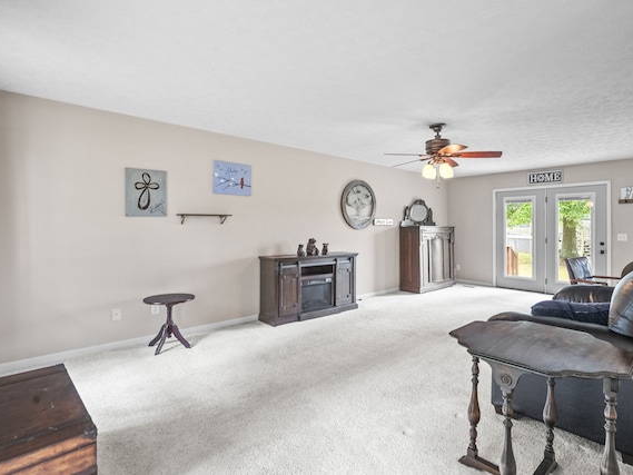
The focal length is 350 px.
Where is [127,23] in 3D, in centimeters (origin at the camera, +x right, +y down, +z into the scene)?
(-111, -126, 212)

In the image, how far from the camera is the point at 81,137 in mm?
3541

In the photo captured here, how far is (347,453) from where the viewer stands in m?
1.95

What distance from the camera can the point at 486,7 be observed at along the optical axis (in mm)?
1848

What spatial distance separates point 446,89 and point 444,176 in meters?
1.07

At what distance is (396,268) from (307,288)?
8.44 ft

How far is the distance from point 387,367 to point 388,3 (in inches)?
108

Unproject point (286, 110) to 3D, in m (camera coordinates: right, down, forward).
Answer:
(-0.30, -1.29, 3.58)

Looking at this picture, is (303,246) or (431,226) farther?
(431,226)

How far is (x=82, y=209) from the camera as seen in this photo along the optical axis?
355 centimetres

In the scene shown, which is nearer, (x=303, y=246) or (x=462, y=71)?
(x=462, y=71)

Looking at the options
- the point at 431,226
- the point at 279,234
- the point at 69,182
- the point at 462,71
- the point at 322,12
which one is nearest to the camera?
the point at 322,12

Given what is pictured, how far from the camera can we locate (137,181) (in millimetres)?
3861

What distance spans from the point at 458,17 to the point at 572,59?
1078mm

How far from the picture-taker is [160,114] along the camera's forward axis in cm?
374

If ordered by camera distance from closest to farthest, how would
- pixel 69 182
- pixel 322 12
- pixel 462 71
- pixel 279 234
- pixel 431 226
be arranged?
pixel 322 12
pixel 462 71
pixel 69 182
pixel 279 234
pixel 431 226

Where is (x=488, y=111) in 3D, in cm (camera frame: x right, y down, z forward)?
(175, -127, 347)

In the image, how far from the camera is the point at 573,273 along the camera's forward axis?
470 centimetres

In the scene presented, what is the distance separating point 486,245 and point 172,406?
6690 millimetres

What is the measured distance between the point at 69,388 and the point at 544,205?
289 inches

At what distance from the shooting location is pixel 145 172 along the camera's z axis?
3905 millimetres

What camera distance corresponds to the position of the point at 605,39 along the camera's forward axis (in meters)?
2.10
